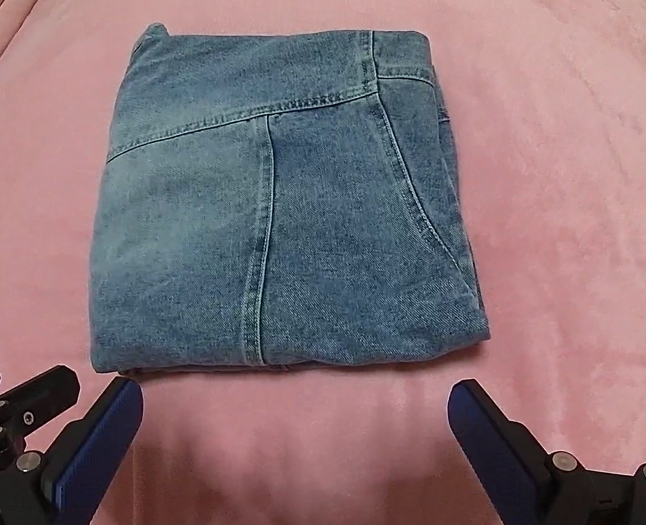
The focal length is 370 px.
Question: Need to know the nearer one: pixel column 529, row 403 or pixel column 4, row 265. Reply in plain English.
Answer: Between pixel column 4, row 265 and pixel column 529, row 403, the nearer to the camera turns out to be pixel column 529, row 403.

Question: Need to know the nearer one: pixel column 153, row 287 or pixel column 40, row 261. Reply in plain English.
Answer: Between pixel column 40, row 261 and pixel column 153, row 287, the nearer to the camera turns out to be pixel column 153, row 287.

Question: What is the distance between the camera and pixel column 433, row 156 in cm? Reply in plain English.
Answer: Along the camera's viewing axis, pixel column 433, row 156 is 25.5 centimeters out.

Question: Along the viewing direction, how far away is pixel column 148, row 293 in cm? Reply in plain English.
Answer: The estimated depth of pixel column 148, row 293 from the camera is 25.4 centimeters.

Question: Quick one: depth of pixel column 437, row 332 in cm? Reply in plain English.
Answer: Pixel column 437, row 332 is at a depth of 22.5 centimeters.

